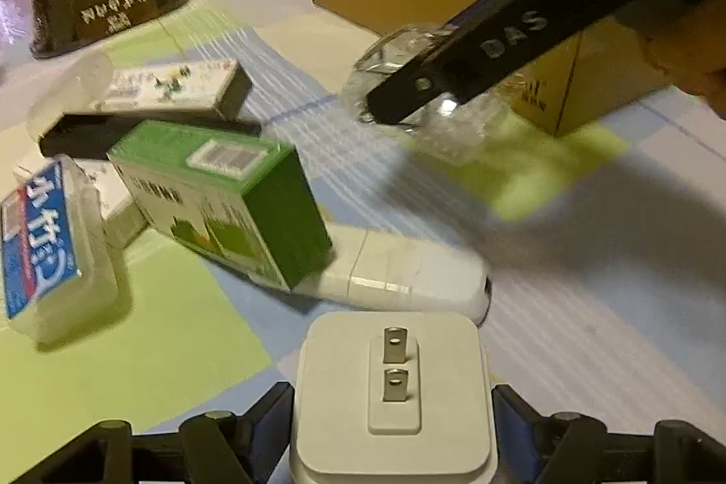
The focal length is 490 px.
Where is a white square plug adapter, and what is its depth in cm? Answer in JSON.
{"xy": [393, 407], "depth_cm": 13.0}
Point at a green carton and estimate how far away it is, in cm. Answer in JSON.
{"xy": [229, 195], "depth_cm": 16.6}
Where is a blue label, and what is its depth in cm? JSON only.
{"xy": [37, 251], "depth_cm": 18.2}
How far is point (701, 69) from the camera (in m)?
0.134
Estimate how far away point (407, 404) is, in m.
0.131
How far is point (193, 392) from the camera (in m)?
0.189
